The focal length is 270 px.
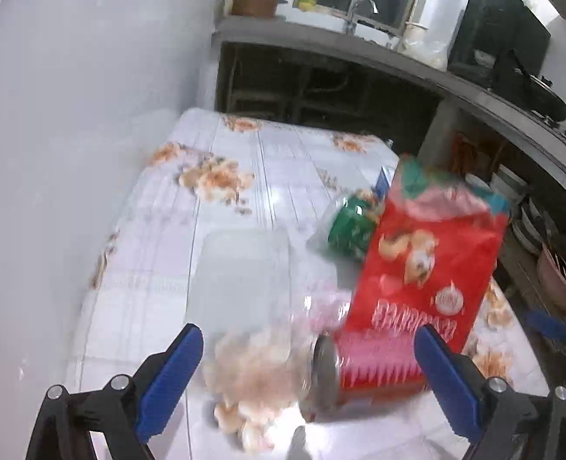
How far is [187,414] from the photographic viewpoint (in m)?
0.16

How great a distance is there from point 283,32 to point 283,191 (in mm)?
830

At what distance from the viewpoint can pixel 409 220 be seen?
23.9cm

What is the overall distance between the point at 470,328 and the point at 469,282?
0.05 m

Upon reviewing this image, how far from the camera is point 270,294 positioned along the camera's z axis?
26.9 centimetres

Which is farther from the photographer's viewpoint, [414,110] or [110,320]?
[414,110]

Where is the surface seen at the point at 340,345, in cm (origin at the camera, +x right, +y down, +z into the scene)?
(3.8, 7.8, 16.5)

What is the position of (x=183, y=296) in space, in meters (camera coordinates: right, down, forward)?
(-0.100, 0.063, 0.246)

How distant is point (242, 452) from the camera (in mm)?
146

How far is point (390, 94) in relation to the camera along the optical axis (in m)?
1.28

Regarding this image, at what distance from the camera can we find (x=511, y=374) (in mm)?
208

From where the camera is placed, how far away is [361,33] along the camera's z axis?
1195mm

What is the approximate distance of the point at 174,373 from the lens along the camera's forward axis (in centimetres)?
8.0

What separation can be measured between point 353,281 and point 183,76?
0.69 metres

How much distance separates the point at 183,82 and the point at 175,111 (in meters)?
0.10

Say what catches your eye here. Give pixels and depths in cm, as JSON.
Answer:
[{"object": "red can", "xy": [370, 369], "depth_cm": 15.3}, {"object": "table", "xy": [167, 268], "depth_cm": 26.7}]

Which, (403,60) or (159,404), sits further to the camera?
(403,60)

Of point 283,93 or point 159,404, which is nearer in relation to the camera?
point 159,404
